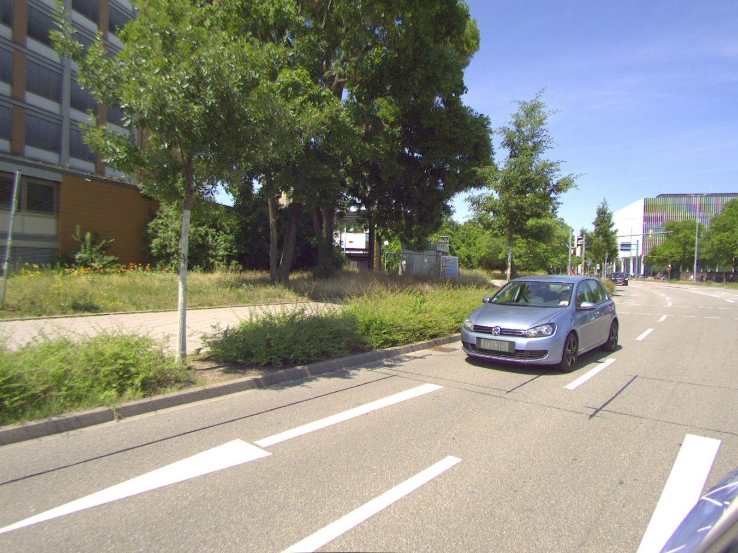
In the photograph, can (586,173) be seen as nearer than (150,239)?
Yes

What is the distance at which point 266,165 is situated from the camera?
6019mm

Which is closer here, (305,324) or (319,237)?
(305,324)

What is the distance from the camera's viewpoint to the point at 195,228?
80.3 ft

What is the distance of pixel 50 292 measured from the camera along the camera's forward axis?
11213mm

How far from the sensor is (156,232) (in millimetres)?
24370

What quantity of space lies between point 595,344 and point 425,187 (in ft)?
47.5

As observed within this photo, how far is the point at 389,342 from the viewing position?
8621mm

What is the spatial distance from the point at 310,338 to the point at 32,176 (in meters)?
18.4

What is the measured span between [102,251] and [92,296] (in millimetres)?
11722

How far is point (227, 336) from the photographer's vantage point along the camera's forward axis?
669 cm

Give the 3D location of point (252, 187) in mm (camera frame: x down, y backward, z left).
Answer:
(-3212, -17045, 4403)

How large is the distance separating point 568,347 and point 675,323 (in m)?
9.15

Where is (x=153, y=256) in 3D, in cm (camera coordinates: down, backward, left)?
(-101, -2401, 1156)

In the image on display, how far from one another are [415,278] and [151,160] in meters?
21.2

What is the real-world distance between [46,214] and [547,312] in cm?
2113

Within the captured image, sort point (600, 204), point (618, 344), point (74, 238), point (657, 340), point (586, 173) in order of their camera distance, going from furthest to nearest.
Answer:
point (600, 204) → point (74, 238) → point (586, 173) → point (657, 340) → point (618, 344)

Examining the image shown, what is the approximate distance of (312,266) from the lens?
2993 centimetres

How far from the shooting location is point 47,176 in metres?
19.2

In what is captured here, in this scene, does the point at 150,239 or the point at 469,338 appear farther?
the point at 150,239

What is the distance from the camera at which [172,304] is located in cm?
1207

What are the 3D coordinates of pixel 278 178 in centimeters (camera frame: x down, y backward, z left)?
(-315, -1506, 302)

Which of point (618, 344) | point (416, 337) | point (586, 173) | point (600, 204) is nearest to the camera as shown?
point (416, 337)
